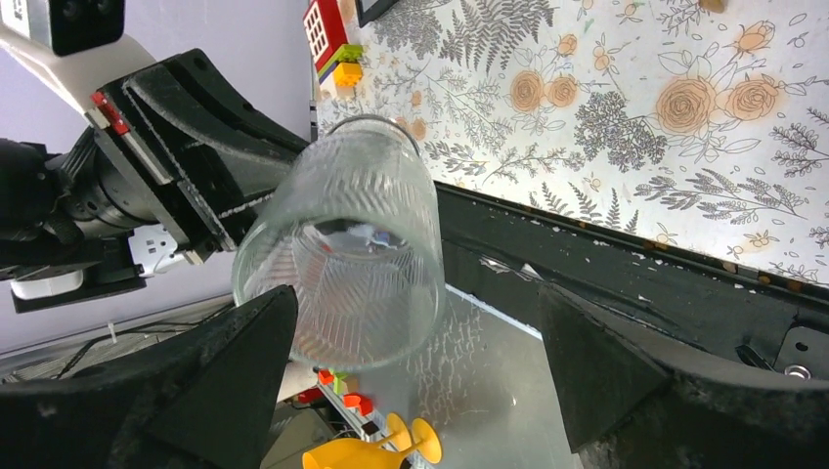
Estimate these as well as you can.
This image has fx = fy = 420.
Q1. How much space is there between your fingertips and the floral cloth at 623,112? Use a full sentence.
A1. The straight-line distance between the gripper tips and the floral cloth at 623,112 is 29.2 centimetres.

